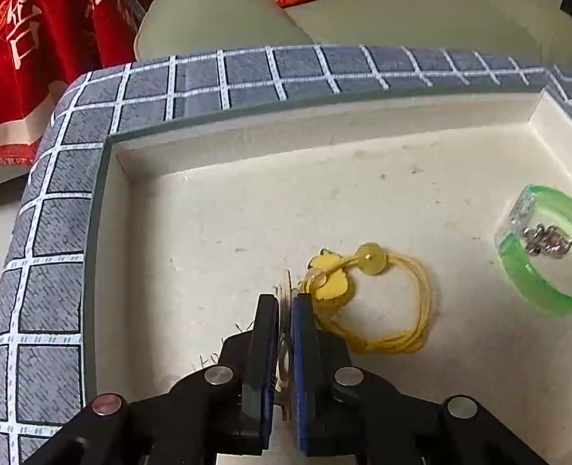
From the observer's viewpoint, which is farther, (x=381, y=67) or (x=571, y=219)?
(x=381, y=67)

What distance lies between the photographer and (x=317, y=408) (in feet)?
0.242

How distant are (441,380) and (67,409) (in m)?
0.155

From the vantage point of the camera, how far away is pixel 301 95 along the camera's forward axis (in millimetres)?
237

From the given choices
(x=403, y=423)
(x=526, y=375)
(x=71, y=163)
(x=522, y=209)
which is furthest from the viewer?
(x=71, y=163)

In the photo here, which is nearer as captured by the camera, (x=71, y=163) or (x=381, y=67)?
(x=71, y=163)

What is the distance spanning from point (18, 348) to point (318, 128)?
0.189m

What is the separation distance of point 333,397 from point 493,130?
218mm

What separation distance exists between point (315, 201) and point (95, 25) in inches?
23.26

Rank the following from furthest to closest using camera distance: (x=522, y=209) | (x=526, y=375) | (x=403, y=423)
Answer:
(x=522, y=209)
(x=526, y=375)
(x=403, y=423)

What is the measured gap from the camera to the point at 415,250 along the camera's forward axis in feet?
0.524

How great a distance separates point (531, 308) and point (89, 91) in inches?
12.57

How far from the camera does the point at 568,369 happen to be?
0.122 m

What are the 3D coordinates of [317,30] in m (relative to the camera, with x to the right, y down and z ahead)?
(0.049, -0.313, 0.499)

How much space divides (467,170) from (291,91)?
129 mm

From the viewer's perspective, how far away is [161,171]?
184mm

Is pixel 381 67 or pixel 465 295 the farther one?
pixel 381 67

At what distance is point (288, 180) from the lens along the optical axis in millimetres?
184

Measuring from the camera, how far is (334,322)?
5.48 inches

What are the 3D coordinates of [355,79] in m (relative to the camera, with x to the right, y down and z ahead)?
(0.052, -0.113, 0.248)

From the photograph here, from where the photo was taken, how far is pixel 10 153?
1.961ft

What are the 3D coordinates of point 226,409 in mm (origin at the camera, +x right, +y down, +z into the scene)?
(-14, 40, 75)

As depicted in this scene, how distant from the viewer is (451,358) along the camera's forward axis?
0.428 feet
